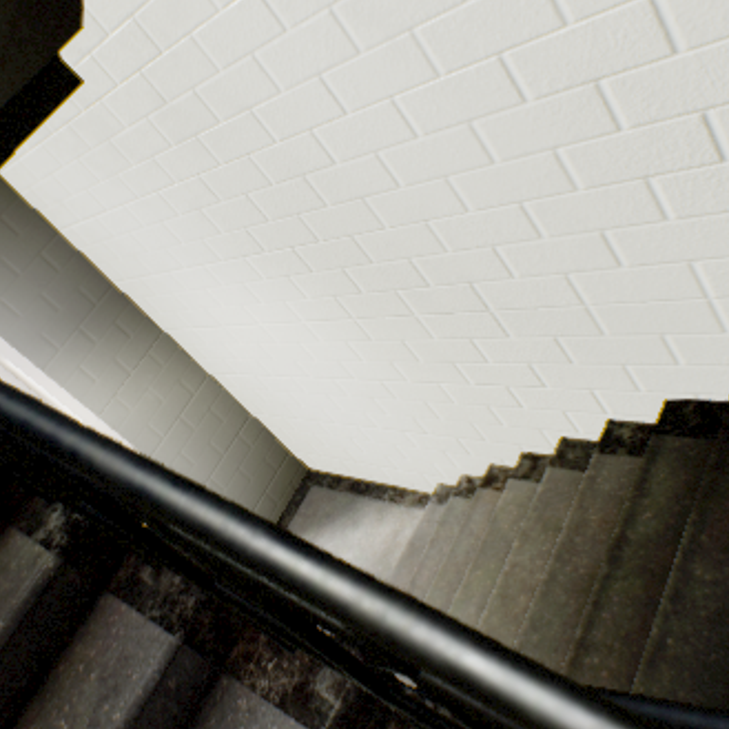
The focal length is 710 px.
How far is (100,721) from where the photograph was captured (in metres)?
1.32

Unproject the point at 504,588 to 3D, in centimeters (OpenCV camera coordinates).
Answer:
(57, 94, 314)

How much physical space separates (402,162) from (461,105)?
1.18 ft

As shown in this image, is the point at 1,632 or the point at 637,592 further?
the point at 637,592

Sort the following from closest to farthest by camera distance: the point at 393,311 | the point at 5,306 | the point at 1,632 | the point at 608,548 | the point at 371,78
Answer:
the point at 1,632 < the point at 371,78 < the point at 608,548 < the point at 393,311 < the point at 5,306

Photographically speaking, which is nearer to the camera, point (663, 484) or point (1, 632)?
point (1, 632)

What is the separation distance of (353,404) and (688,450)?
207cm

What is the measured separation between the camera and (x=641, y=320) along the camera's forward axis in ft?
8.48

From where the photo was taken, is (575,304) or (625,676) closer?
(625,676)

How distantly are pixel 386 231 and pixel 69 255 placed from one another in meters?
2.61

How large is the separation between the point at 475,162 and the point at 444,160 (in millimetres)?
108

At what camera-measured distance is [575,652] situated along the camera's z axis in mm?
2427

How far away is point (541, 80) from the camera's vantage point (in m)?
1.98

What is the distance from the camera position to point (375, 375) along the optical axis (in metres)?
3.91

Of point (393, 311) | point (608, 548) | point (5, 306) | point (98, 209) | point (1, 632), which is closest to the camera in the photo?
point (1, 632)

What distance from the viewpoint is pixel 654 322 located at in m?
2.57

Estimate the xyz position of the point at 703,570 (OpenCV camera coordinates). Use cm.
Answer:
(95, 58, 220)

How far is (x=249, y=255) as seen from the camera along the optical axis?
11.5 feet

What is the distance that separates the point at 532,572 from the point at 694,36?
213cm

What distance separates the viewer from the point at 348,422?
4.65m

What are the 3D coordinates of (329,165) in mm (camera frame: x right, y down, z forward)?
(-145, -753, 2653)

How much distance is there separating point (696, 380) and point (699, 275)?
0.54m

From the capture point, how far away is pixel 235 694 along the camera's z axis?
55.7 inches
